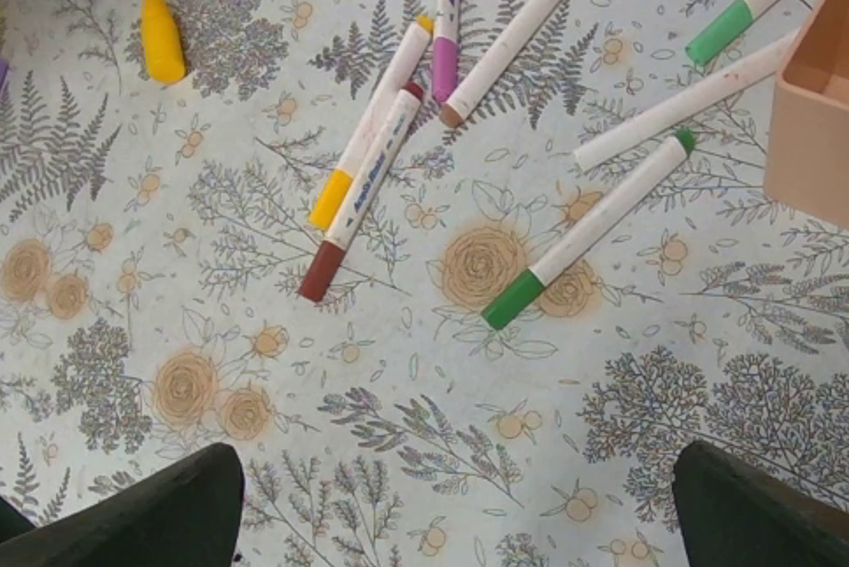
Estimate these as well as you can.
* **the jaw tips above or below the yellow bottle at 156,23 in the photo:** Below.
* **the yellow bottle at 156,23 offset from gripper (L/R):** 17.8 centimeters to the left.
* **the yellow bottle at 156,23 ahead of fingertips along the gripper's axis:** 35.5 centimeters.
